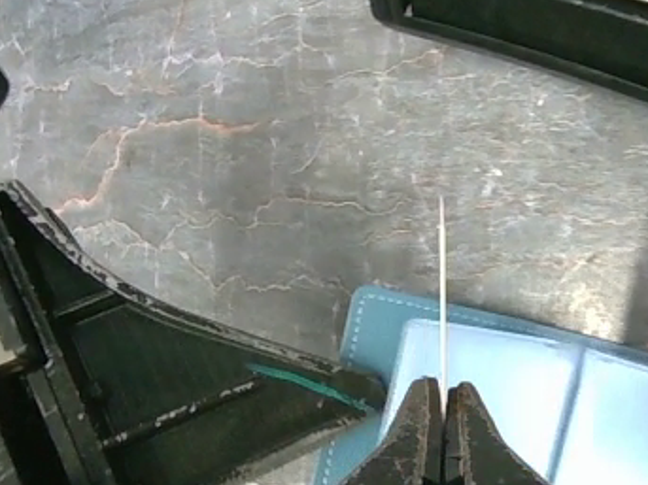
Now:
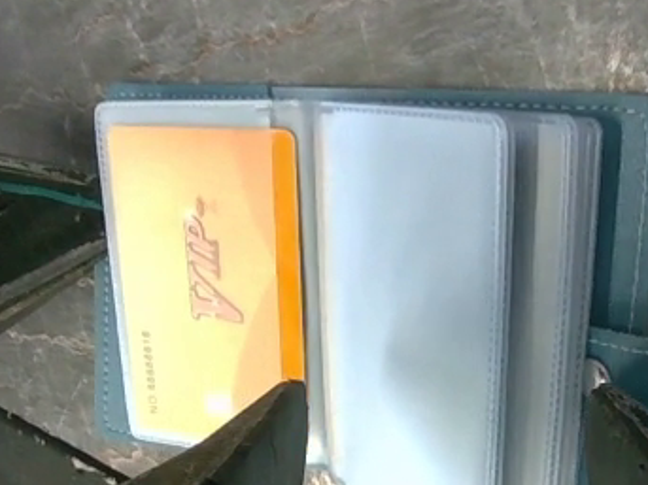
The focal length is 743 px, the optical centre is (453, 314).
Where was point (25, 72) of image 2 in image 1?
[302, 262]
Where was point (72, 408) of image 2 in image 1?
out of view
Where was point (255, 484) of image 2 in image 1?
on the gripper
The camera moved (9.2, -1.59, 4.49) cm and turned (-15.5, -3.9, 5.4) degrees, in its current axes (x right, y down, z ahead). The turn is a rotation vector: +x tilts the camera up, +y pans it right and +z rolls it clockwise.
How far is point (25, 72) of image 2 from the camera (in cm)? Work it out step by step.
Same point in image 1: (302, 262)
Lens distortion: small
With the camera's turn undone = (302, 262) rotated by (15.5, 3.9, -5.4) degrees = (333, 66)
Parallax in x = 333 - 25 = 308 px
Pixels from centre = 333 - 453 = -120 px
Depth = (focal length * move right - pixels from centre * move ahead) / parallax = (743 * 9.2 - (-120) * 4.49) / 308 = (6835.6 - (-538.8)) / 308 = 7374.4 / 308 = 23.9 cm
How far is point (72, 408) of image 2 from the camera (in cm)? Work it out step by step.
Same point in image 1: out of view, so can't triangulate
Depth by eye ≈ 27.1 cm
